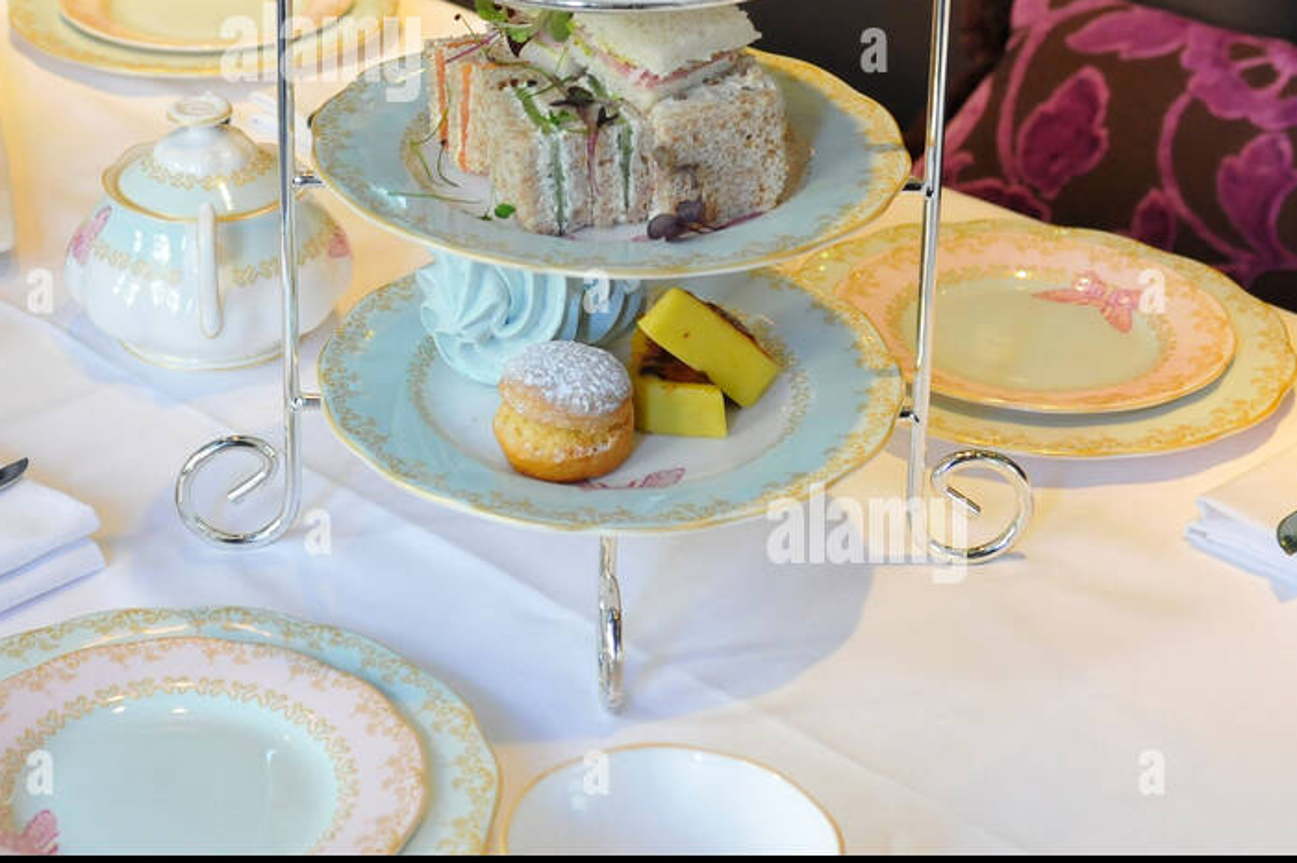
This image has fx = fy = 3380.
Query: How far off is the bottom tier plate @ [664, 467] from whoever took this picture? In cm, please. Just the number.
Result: 114.7
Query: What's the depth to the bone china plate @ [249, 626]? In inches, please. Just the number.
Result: 45.5
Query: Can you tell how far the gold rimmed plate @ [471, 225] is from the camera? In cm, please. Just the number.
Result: 113.1
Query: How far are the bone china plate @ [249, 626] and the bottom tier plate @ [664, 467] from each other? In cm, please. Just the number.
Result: 15.2
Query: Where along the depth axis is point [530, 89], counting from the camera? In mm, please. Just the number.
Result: 1157
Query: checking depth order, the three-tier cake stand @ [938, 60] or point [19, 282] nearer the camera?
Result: three-tier cake stand @ [938, 60]
